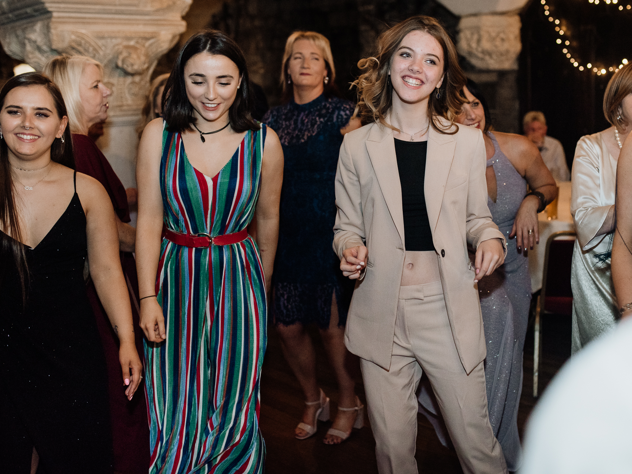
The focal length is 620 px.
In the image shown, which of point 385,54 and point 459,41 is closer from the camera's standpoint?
point 385,54

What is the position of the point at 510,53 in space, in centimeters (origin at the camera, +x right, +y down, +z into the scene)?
(174, -165, 554)

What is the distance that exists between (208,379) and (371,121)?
102cm

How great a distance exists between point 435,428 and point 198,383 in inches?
38.5

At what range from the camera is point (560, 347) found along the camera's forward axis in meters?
3.92

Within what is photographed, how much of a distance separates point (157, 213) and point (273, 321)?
1.00 metres

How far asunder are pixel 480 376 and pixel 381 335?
333 mm

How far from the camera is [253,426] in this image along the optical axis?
2138mm

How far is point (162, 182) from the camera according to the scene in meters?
2.03

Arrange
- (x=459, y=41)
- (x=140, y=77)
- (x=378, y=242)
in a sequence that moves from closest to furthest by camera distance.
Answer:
(x=378, y=242) < (x=140, y=77) < (x=459, y=41)

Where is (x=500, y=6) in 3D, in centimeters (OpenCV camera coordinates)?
(163, -204, 546)

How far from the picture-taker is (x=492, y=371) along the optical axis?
2332 millimetres

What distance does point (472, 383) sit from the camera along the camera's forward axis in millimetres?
1842

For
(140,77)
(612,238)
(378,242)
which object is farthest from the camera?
(140,77)

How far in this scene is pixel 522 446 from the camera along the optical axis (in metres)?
2.54

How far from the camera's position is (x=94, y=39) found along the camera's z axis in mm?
3371

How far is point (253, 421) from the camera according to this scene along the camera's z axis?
2.14 metres

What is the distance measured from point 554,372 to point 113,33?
312 cm

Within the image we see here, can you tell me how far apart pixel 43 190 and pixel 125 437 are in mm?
911

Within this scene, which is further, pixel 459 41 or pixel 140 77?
pixel 459 41

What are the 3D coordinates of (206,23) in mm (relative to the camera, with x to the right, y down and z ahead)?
(-1175, -2291, 6680)

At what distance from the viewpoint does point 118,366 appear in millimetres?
2193

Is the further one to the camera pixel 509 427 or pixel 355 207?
pixel 509 427
